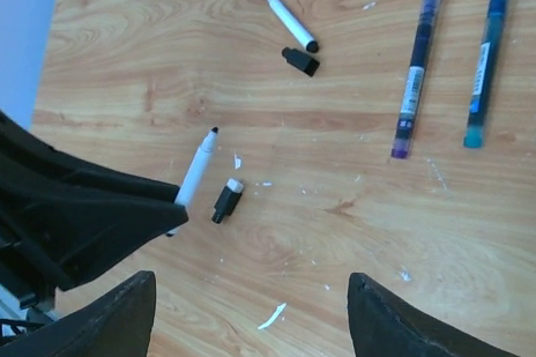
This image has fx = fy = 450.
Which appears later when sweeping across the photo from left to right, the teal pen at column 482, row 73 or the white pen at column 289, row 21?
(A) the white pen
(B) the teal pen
(B) the teal pen

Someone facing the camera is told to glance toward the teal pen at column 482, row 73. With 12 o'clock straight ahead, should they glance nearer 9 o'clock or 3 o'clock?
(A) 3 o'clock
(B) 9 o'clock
(B) 9 o'clock

